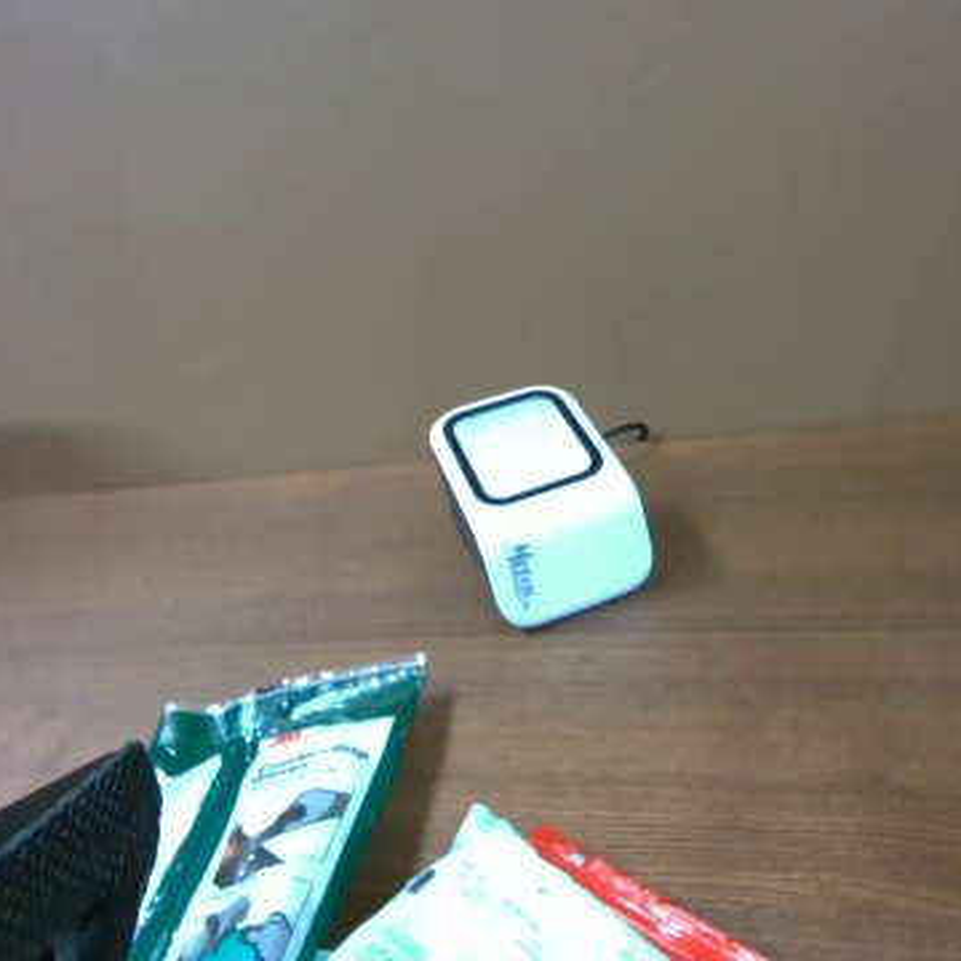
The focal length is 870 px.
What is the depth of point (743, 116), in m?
0.530
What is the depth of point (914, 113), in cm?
51.3
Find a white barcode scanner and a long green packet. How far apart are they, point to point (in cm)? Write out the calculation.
White barcode scanner: pixel (535, 471), depth: about 46.1 cm
Long green packet: pixel (273, 762), depth: about 35.8 cm
Gap in the image plane: about 16.0 cm
Depth gap = 46.1 - 35.8 = 10.3 cm
Total distance = sqrt(gap in the image plane^2 + depth gap^2) = sqrt(16.0^2 + 10.3^2) = 19.0 cm
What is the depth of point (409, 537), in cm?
56.8
